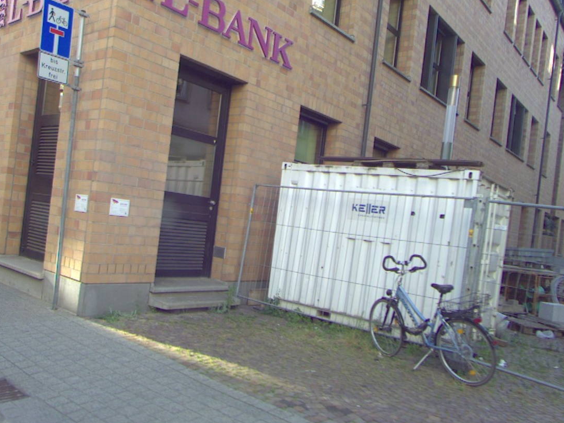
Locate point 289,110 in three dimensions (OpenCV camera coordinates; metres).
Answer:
(0.12, -1.74, 9.28)

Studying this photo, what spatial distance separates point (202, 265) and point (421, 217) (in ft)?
11.3

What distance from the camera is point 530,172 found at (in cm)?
2467

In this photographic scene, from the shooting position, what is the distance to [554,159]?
29034 mm

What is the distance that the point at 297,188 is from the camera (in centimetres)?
832

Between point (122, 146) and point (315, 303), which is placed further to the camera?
point (315, 303)

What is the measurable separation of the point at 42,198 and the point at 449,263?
19.9 feet

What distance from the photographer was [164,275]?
7680 millimetres

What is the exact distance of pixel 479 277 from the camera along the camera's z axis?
6769 millimetres

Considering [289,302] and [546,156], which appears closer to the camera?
[289,302]

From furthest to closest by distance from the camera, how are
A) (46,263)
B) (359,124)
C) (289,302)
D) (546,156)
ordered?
(546,156) → (359,124) → (289,302) → (46,263)

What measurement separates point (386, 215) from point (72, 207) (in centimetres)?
434

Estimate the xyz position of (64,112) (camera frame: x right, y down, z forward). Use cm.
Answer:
(-300, -131, 680)

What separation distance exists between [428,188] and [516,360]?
8.12 ft

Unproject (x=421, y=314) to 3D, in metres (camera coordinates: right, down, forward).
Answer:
(1.60, 1.16, 6.15)

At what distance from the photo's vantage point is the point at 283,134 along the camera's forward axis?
9.12m

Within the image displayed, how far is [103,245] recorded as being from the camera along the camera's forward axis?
249 inches

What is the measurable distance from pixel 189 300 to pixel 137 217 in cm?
148

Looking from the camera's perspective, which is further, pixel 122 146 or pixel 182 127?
pixel 182 127

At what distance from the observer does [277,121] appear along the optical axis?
29.6 ft

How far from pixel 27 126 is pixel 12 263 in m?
2.17

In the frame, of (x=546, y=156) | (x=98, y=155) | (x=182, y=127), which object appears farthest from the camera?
(x=546, y=156)

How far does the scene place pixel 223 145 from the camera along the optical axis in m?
8.46
